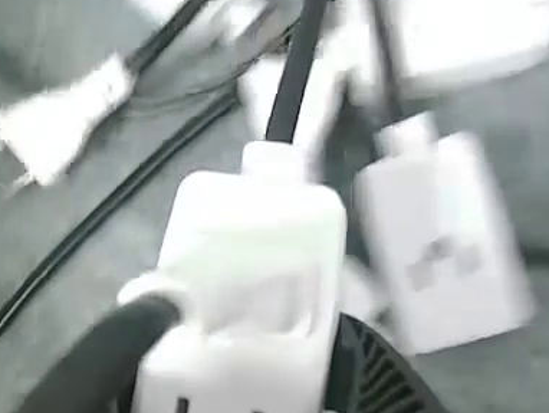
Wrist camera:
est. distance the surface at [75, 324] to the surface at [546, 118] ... 15.1 cm.
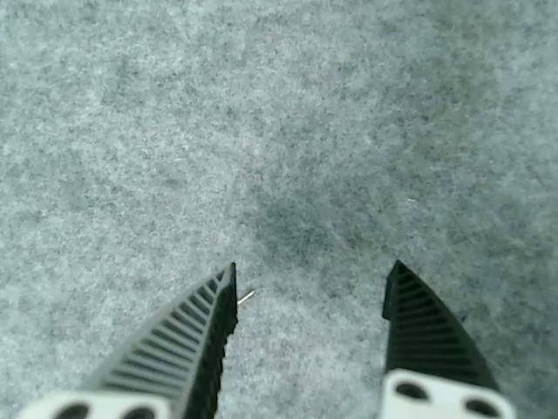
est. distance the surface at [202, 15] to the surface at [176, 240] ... 8.5 cm.
